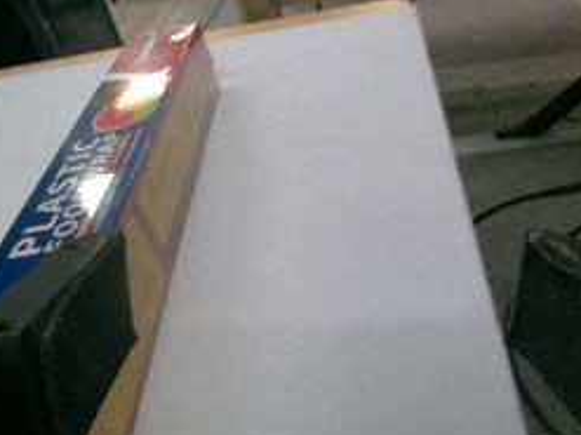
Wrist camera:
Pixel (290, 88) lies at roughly 37.1cm from the camera.
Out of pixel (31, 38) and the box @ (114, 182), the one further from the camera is pixel (31, 38).
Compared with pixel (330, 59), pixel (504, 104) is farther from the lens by 109.0cm.
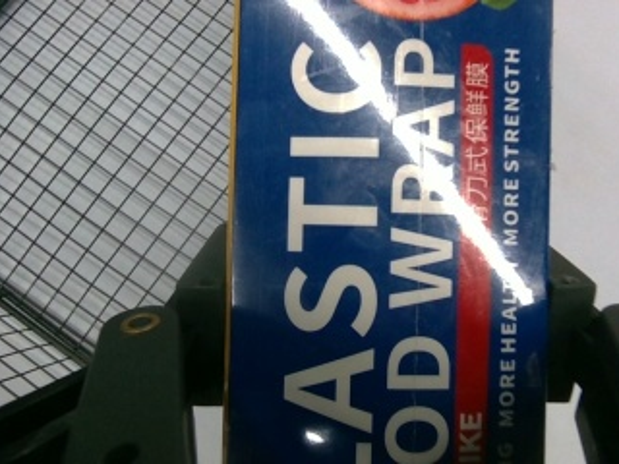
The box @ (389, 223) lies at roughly 6.9cm from the camera.
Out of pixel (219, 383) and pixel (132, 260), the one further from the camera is pixel (132, 260).
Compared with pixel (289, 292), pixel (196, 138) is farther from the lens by 17.1cm.
